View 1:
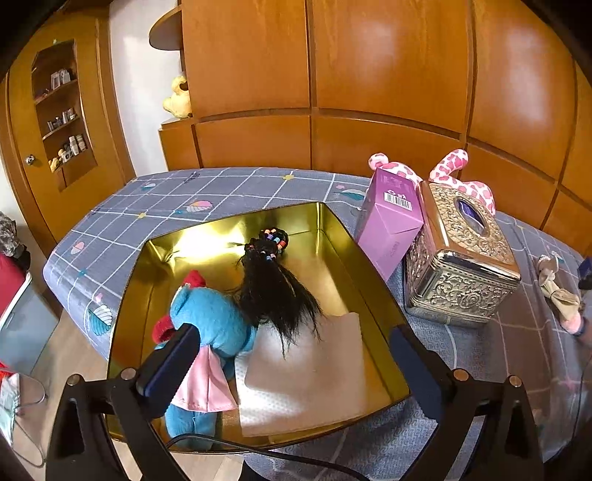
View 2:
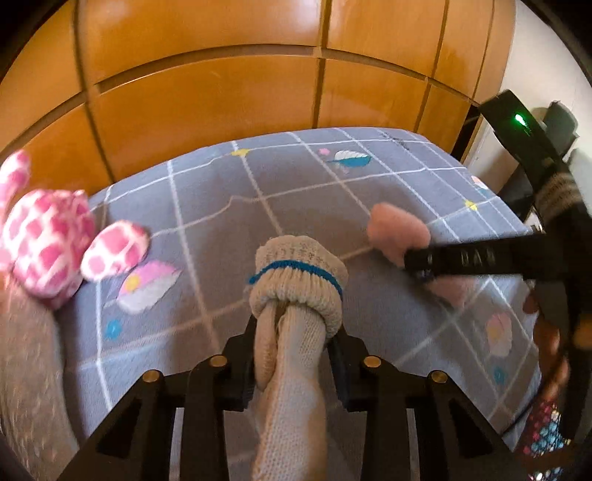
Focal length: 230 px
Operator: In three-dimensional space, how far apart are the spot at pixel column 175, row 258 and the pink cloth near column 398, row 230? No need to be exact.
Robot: 191 mm.
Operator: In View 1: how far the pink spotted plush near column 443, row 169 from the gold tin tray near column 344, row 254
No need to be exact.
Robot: 238 mm.
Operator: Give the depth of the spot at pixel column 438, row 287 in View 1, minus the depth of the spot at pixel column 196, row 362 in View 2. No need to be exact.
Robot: 54 mm.
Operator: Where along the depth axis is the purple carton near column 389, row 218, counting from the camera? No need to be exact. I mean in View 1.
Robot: 224 mm.
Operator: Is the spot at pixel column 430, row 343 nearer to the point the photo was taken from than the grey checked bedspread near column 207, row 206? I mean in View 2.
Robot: Yes.
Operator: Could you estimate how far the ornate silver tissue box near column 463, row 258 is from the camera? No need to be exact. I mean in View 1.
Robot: 162 mm.
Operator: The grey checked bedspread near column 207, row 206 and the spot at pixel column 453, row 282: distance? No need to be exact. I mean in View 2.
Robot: 246 mm.
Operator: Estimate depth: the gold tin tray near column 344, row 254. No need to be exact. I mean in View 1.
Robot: 285 mm.
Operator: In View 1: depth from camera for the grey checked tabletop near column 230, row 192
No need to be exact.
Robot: 491 mm.
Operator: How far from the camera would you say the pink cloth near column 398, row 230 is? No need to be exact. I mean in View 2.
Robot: 167 mm.
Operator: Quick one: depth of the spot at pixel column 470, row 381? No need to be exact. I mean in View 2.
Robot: 128 mm.
